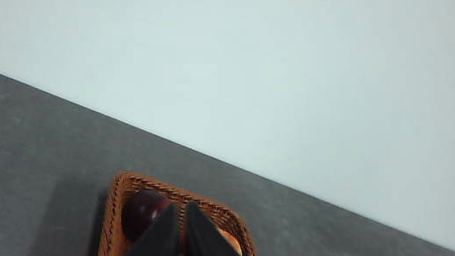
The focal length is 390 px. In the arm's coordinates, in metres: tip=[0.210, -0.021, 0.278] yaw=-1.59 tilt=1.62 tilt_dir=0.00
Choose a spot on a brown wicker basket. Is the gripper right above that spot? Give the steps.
Brown wicker basket: at (115, 245)
Going straight down, the gripper lands: below the picture
Offset right in the picture ~ 0.011 m
Offset up in the picture ~ 0.234 m
Picture right, in the arm's axes = (cos(yaw), sin(yaw)) = (cos(-1.59), sin(-1.59)) = (-0.019, -1.000)
Picture up, in the arm's axes = (-sin(yaw), cos(yaw)) = (1.000, -0.019)
Move = offset right * picture right + offset up * picture up = 0.011 * (-0.019, -1.000) + 0.234 * (1.000, -0.019) = (0.234, -0.015) m
Target = tip + move = (0.210, -0.021) + (0.234, -0.015) = (0.444, -0.036) m
Length of the move = sqrt(0.234**2 + (-0.015)**2) = 0.234 m
Lined up (within 0.02 m)? 0.234 >= 0.02, so no
